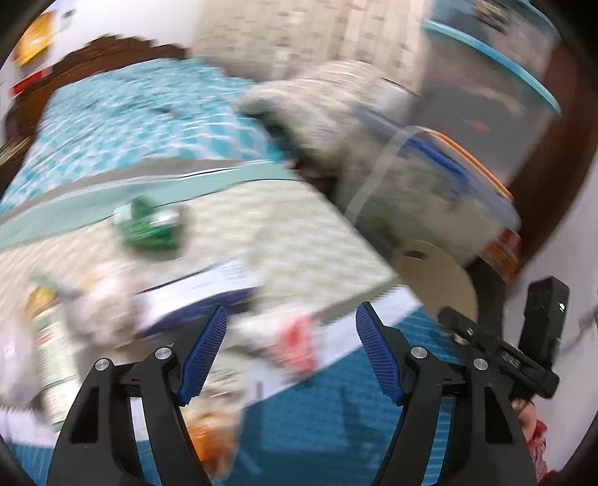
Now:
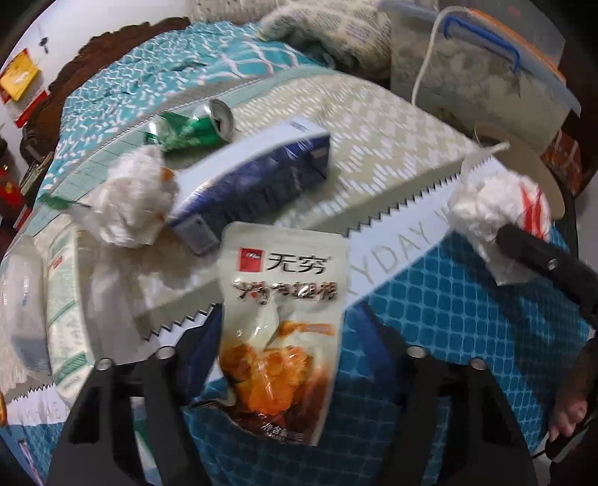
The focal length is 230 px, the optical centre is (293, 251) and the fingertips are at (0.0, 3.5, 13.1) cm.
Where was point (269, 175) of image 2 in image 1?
[202, 314]
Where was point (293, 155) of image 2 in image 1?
[221, 301]
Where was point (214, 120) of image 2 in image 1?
[174, 225]
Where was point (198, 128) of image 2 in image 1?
[160, 235]
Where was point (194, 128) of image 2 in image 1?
[157, 234]
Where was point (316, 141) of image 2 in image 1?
[239, 295]
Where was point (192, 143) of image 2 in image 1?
[154, 241]
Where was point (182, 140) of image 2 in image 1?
[147, 238]
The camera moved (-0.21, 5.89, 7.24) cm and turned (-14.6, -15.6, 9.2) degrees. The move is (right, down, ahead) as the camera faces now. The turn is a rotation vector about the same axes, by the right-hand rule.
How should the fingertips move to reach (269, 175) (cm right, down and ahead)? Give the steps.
Match in image 1: (202, 314)
Lens distortion: too large to triangulate
Estimated depth ≈ 13.8 cm
Right of the camera ≈ -1.5 cm
Down from the camera ≈ -4.8 cm
Offset = (right, down, depth) - fingertips = (-1.5, -4.8, 13.8) - (0.0, 3.5, 13.1) = (-1.5, -8.3, 0.7) cm
Between the fingers? no
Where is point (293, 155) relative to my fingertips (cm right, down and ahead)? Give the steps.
Match in image 1: (221, 301)
Lens distortion: too large to triangulate
Estimated depth ≈ 13.8 cm
Right of the camera ≈ 0.0 cm
Down from the camera ≈ -6.1 cm
Offset = (right, down, depth) - fingertips = (0.0, -6.1, 13.8) - (0.0, 3.5, 13.1) = (0.0, -9.6, 0.7) cm
Between the fingers? no
